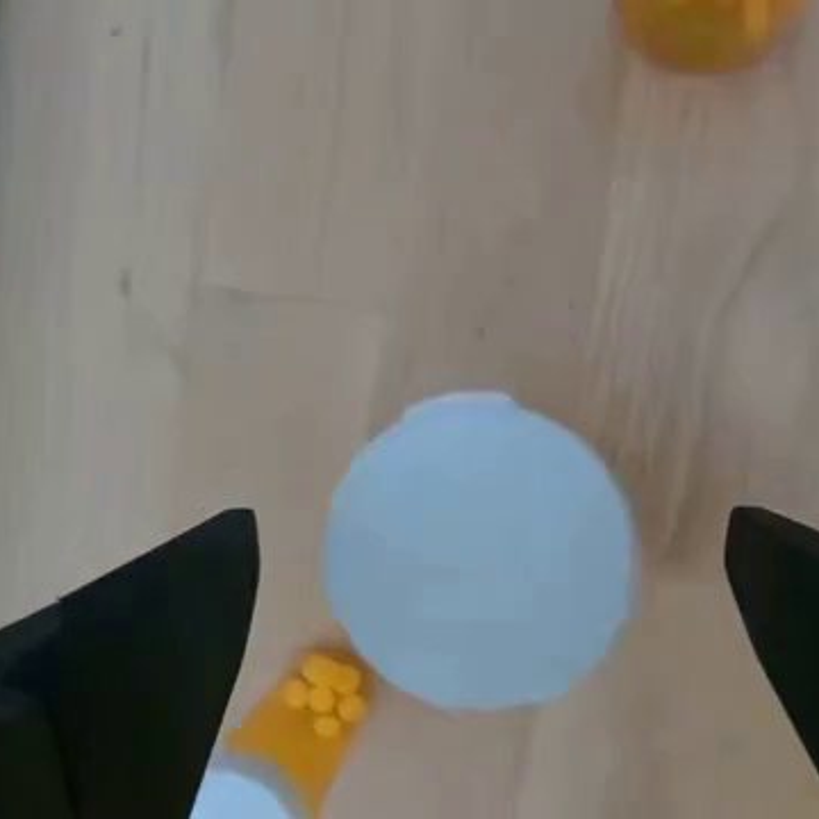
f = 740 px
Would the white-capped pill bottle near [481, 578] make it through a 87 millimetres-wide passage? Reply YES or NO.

YES

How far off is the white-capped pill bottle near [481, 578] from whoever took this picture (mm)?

102

